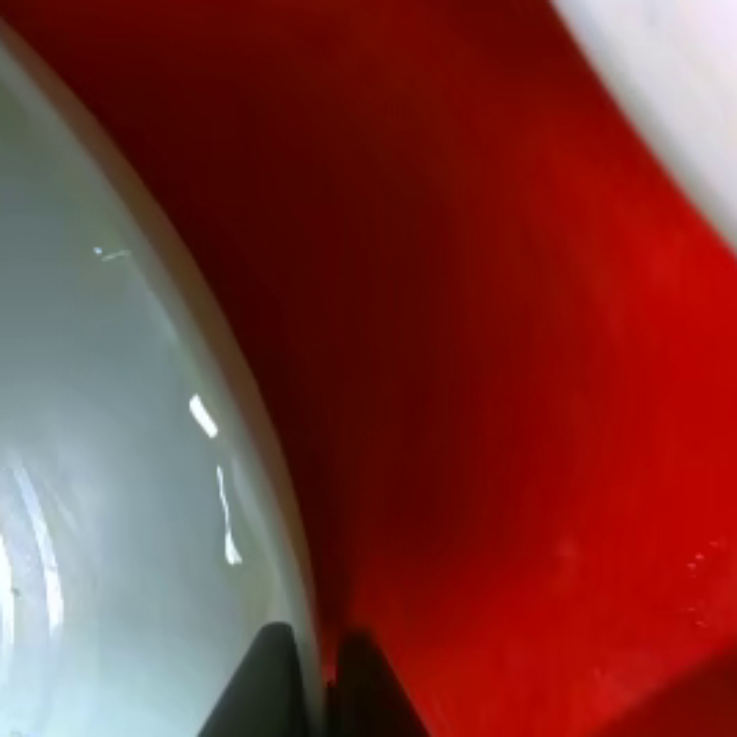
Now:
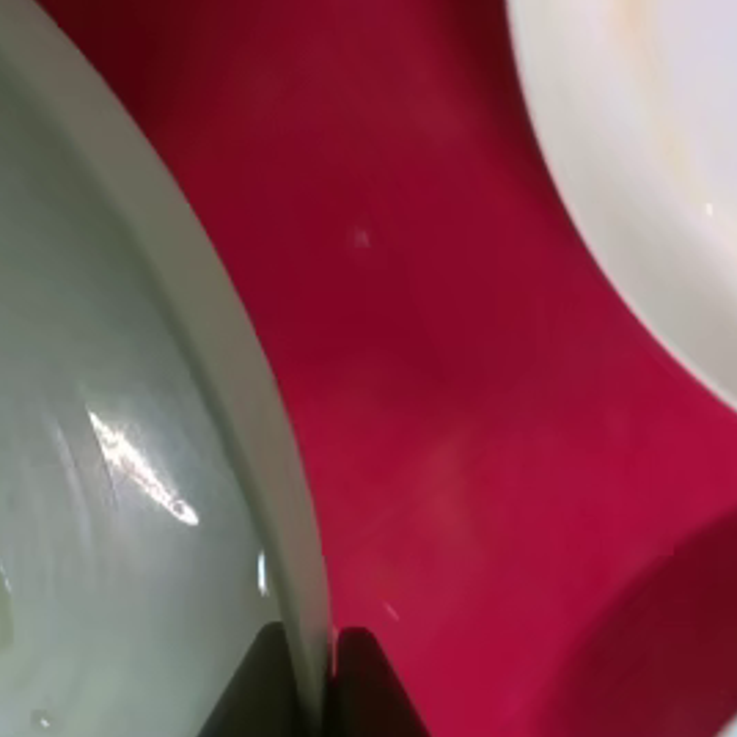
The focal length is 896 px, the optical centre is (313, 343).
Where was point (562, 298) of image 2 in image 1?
[476, 164]
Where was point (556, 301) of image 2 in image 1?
[464, 170]
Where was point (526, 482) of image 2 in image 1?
[407, 540]
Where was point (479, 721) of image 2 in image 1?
out of view
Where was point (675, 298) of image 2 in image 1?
out of view
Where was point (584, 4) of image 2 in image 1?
out of view
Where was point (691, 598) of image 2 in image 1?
out of view
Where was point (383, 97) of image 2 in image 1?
out of view
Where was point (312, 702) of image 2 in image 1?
on the gripper
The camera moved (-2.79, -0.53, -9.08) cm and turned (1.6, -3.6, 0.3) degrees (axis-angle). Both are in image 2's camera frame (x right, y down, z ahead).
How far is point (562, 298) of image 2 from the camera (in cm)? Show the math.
Same point in image 1: (476, 164)
Lens distortion: small
Without the rotation = (476, 164) rotated by (-1.6, 3.6, -0.3) degrees = (533, 187)
Shift in y = 187 - 298 = -111 px
Pixels from centre = 187 - 343 = -156 px
Depth = (focal length * move down - pixels from centre * move ahead) / shift = (896 * (-0.53) - (-156) * (-9.08)) / (-111) = (-474.88 - 1416.48) / (-111) = -1891.36 / (-111) = 17.0 cm
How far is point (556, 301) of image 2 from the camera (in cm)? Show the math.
Same point in image 1: (464, 170)
Lens distortion: small
Without the rotation = (464, 170) rotated by (-1.6, 3.6, -0.3) degrees = (521, 193)
Shift in y = 193 - 301 = -108 px
Pixels from centre = 193 - 343 = -150 px
Depth = (focal length * move down - pixels from centre * move ahead) / shift = (896 * (-0.53) - (-150) * (-9.08)) / (-108) = (-474.88 - 1362) / (-108) = -1836.88 / (-108) = 17.0 cm
